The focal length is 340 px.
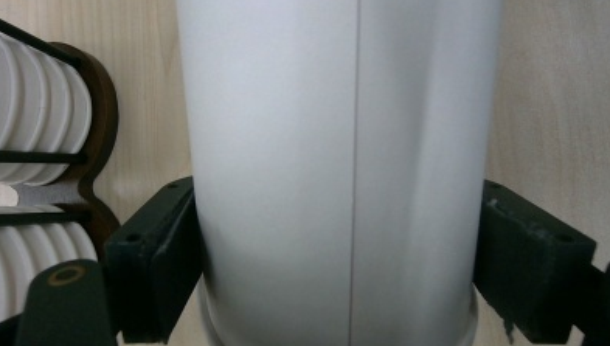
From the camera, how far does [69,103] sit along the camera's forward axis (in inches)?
7.70

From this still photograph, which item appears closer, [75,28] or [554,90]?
[554,90]

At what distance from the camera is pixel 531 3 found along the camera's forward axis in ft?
0.527

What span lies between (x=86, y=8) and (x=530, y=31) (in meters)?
0.276

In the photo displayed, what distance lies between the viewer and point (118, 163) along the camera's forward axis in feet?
0.719

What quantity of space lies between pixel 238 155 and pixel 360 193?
0.024m

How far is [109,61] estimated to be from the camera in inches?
8.86

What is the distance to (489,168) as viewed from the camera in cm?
16.4

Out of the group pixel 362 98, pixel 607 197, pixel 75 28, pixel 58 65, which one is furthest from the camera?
pixel 75 28

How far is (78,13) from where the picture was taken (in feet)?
0.769

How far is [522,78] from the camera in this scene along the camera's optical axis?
0.527 feet

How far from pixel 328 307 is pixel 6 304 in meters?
0.167

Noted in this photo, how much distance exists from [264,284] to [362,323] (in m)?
0.021

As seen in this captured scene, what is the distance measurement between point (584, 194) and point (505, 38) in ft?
0.268

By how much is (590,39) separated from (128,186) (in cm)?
26.3

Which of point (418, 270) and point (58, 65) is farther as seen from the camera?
point (58, 65)

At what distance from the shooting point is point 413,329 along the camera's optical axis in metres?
0.072

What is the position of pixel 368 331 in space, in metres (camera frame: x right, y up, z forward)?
(0.013, -0.033, 0.070)

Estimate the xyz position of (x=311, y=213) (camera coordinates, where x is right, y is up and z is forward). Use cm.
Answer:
(0.1, -0.8, 6.3)

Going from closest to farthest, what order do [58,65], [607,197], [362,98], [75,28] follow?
[362,98], [607,197], [58,65], [75,28]

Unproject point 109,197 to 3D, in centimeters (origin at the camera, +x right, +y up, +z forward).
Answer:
(-12.9, -1.6, 22.0)

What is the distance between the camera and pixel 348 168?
0.201 feet
